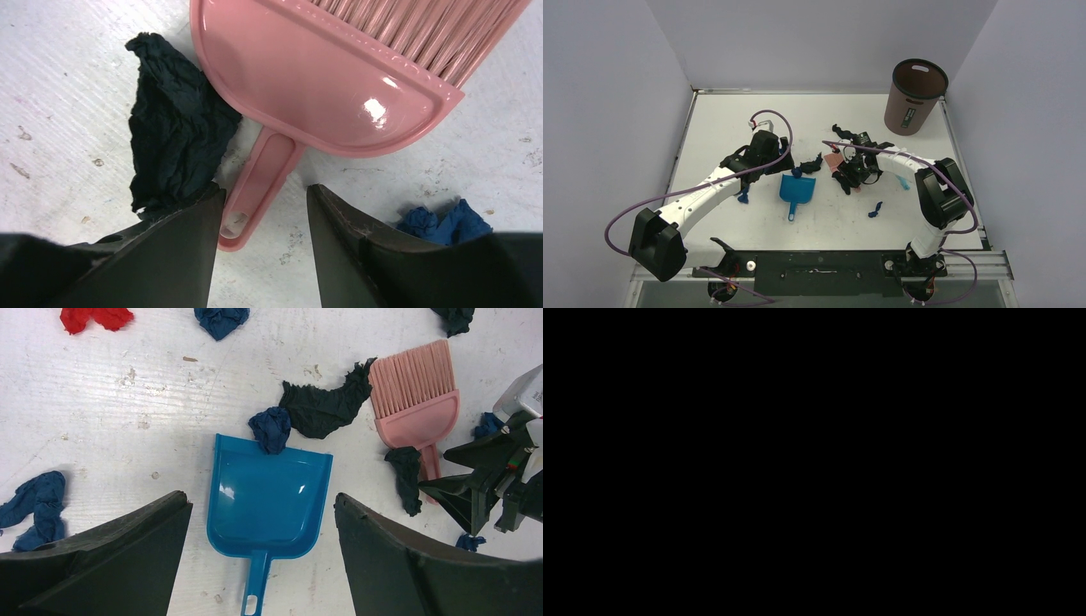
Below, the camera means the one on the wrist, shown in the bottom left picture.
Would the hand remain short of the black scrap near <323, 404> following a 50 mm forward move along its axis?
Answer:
yes
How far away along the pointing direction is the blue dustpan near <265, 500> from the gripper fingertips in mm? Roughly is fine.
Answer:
73
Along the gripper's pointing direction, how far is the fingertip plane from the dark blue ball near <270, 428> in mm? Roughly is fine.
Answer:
111
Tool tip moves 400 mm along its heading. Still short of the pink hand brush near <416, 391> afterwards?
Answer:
no
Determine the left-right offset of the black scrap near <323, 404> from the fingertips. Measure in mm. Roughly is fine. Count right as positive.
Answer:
55
